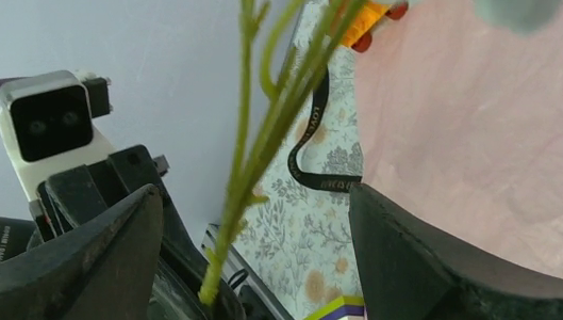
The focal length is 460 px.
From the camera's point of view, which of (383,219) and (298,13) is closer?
(383,219)

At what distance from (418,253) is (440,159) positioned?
0.381m

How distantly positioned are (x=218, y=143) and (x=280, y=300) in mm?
341

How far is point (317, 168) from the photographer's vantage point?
62.7 centimetres

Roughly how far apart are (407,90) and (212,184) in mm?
481

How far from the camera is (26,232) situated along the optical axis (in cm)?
29.0

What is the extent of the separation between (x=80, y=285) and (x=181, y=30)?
2.464 ft

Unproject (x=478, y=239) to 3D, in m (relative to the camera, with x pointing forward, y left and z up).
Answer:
(0.398, -0.165, -0.066)

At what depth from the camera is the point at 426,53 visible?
49.8cm

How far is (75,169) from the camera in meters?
0.236

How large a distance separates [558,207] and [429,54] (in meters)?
0.212

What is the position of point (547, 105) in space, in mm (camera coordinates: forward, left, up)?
(371, -210, 44)

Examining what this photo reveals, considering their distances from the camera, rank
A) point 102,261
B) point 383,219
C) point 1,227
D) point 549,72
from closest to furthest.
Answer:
point 102,261, point 383,219, point 1,227, point 549,72

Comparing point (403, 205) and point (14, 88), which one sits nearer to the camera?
point (14, 88)

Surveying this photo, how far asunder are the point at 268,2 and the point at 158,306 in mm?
733

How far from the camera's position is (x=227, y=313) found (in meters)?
0.181

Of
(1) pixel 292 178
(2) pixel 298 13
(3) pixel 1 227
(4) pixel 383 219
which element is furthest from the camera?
(2) pixel 298 13

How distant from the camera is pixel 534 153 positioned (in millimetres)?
372

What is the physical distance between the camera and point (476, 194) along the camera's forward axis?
1.344ft

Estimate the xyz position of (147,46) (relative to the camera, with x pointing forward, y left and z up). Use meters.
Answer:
(0.760, 0.228, 0.192)

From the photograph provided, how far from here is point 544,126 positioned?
0.370 m

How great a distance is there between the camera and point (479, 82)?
43.1 centimetres

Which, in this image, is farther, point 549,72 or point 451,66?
point 451,66
